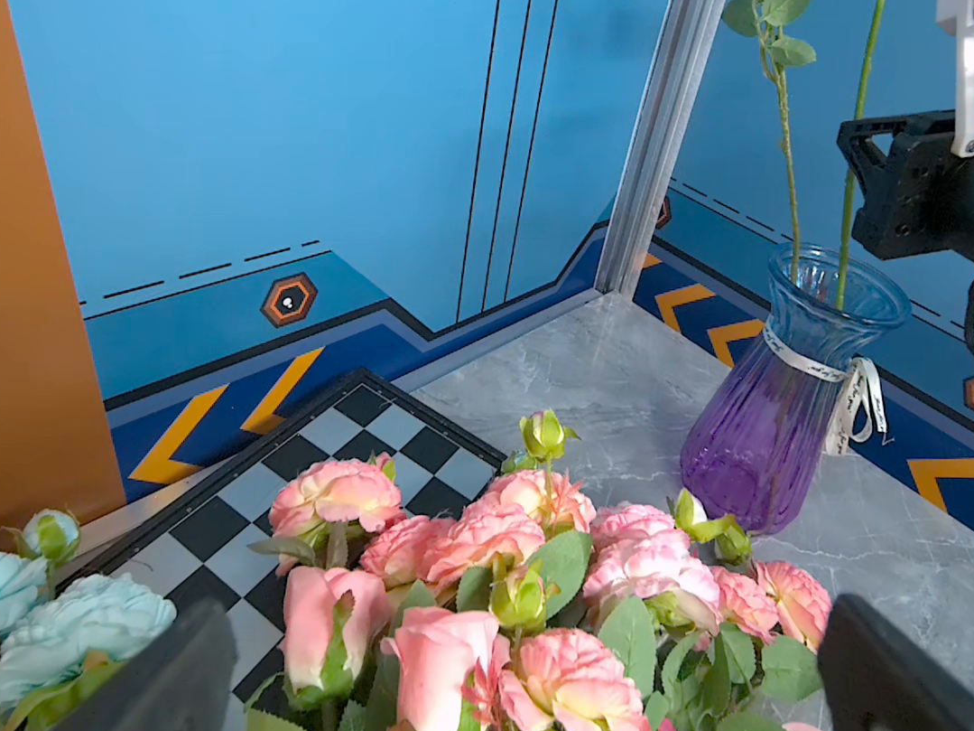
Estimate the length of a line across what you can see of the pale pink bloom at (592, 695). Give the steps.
True size ≈ 6.2 cm
Endpoints: (515, 668), (643, 714)
Size in pixels = sqrt((643 - 515)^2 + (714 - 668)^2) = 136 px
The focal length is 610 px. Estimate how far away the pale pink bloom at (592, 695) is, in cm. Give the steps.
Depth = focal length * true size / size in pixels = 610 * 6.2 / 136 = 27.8 cm
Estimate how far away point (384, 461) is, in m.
0.437
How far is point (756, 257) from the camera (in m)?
0.712
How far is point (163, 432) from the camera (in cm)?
46.0
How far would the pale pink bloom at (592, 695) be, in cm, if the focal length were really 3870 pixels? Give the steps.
Depth = focal length * true size / size in pixels = 3870 * 6.2 / 136 = 176.4 cm
